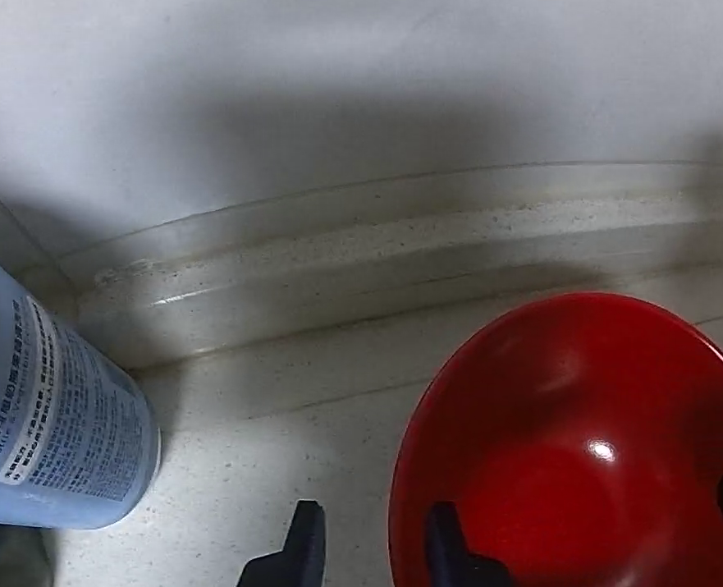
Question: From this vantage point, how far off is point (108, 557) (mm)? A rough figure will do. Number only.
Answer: 160

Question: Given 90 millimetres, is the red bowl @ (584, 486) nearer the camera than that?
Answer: No.

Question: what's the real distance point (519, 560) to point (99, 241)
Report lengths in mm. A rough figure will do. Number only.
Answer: 169

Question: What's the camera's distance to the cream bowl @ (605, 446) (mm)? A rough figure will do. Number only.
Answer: Not in frame.

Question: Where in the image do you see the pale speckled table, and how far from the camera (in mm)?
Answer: (249, 478), 177 millimetres

